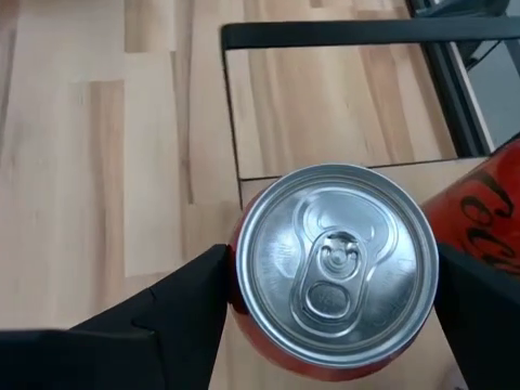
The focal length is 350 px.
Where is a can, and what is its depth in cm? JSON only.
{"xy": [336, 258], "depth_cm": 9.6}
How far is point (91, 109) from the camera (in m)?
0.300
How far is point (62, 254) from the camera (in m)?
0.259
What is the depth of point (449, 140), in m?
0.332
